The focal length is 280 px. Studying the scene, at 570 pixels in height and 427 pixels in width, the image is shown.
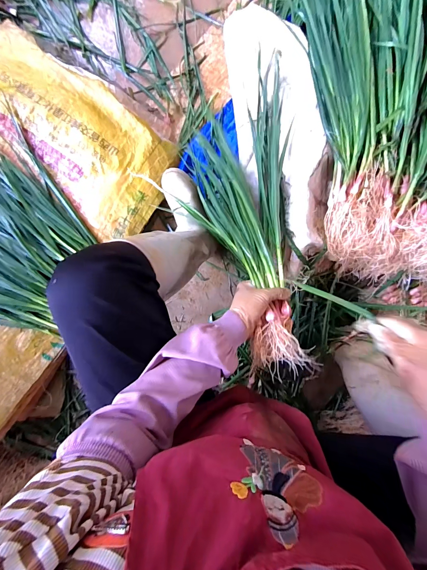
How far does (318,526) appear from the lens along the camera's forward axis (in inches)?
8.38

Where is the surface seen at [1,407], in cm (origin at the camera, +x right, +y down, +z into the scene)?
(-49.1, 28.4, 64.4)

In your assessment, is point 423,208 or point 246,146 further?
point 246,146

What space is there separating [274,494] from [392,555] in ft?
0.277

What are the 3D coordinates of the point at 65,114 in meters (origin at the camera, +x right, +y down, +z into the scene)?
(-0.358, -0.411, 0.670)

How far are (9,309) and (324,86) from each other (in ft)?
2.743

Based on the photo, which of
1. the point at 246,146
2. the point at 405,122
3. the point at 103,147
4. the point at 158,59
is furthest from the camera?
the point at 158,59

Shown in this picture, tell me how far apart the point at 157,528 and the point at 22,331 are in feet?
2.221

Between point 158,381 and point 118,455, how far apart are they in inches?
3.92

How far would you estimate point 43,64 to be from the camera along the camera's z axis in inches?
26.53

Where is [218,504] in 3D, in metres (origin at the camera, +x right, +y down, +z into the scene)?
(0.004, 0.168, 0.213)

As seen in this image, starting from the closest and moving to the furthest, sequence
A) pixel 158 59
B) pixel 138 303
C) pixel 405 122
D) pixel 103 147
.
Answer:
pixel 138 303 < pixel 405 122 < pixel 103 147 < pixel 158 59

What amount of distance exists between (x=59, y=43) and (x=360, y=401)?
3.857ft

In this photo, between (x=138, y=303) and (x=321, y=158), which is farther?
(x=321, y=158)

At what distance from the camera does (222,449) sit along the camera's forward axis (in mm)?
277

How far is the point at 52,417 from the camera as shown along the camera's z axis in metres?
0.742

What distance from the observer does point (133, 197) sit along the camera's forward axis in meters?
0.688

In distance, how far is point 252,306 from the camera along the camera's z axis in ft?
1.424

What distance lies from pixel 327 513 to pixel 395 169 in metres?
0.531

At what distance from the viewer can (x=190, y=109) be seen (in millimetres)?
764

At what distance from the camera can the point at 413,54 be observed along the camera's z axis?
0.475 meters

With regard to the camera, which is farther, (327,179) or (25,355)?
(25,355)

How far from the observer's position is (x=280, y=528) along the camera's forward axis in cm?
20.6
